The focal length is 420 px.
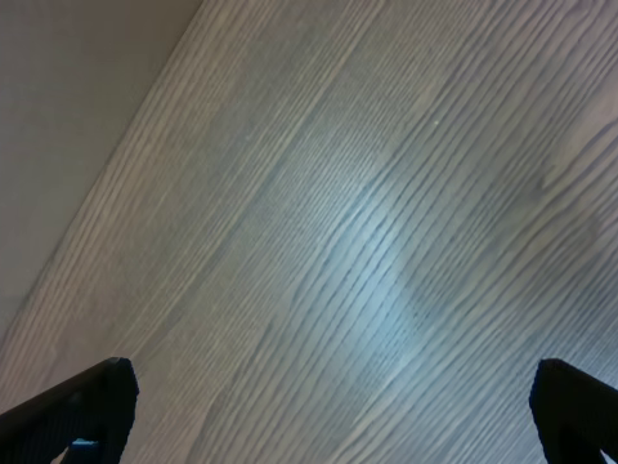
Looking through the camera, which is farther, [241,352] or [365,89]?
[241,352]

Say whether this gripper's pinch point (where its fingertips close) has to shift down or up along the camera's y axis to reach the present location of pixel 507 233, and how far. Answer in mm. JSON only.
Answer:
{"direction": "up", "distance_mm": 33}

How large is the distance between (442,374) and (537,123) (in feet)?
0.752

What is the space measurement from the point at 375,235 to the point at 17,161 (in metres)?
0.327

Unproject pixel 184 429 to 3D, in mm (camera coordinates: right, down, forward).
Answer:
(-128, 205, 437)

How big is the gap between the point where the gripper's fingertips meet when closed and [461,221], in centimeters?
29.5

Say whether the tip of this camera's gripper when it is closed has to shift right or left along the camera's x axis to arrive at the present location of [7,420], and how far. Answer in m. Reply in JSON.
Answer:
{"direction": "left", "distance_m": 0.051}

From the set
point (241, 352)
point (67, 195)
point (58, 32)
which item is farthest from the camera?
point (67, 195)

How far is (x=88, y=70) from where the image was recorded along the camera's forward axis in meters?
0.381

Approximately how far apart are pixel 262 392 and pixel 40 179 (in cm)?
29.8

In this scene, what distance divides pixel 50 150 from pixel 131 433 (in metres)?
0.304

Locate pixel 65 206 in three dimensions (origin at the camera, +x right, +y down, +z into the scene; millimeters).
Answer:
(-263, -27, 460)

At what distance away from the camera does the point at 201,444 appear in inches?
16.99

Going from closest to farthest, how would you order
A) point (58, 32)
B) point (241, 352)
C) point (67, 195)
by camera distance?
point (58, 32), point (241, 352), point (67, 195)

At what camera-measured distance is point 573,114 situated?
0.330 metres

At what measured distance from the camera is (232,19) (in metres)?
0.420

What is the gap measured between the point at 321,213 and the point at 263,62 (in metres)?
0.160

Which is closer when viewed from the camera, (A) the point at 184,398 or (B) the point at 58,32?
(B) the point at 58,32

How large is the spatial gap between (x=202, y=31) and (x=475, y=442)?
1.537 ft

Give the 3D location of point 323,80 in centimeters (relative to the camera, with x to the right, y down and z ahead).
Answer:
(1.4, -14.3, 39.3)

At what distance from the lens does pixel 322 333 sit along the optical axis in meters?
0.394

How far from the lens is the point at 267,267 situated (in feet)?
1.345

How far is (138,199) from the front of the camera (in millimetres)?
452

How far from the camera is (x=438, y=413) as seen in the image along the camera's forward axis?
363mm

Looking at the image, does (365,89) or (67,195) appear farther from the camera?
(67,195)

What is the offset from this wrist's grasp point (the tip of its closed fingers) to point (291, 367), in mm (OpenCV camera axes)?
(-20, 96, 308)

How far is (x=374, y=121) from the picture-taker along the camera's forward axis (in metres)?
0.379
